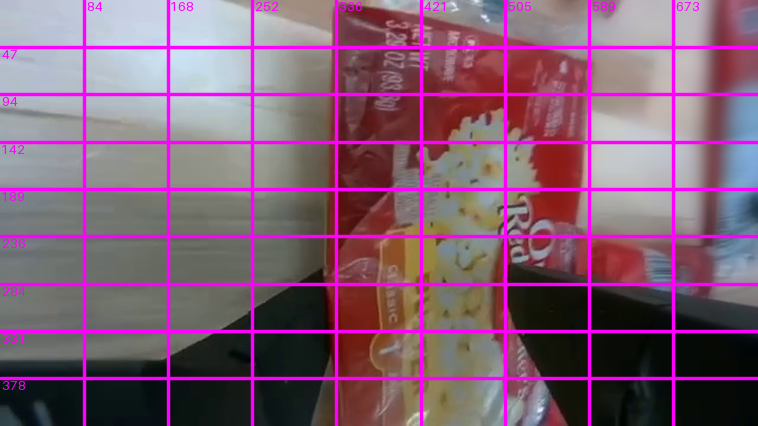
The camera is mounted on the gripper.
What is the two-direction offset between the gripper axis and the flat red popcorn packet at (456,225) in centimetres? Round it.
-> 1 cm right and 2 cm up
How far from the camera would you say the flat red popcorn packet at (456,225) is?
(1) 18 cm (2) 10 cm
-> (2) 10 cm
